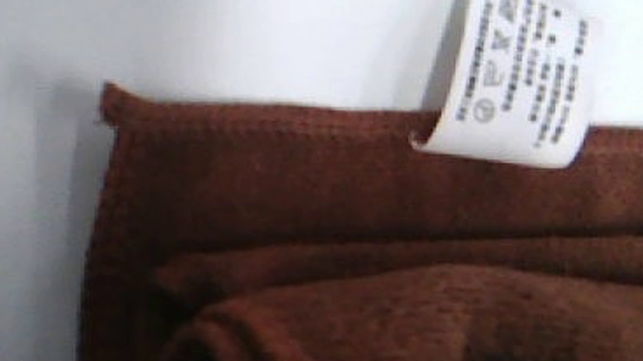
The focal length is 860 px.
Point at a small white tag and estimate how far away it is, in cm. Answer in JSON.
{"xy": [519, 97], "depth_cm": 15.0}
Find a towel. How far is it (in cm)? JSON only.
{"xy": [296, 321], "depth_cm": 10.9}
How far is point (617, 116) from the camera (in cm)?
16.6
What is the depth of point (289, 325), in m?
0.108
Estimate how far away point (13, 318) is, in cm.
12.9
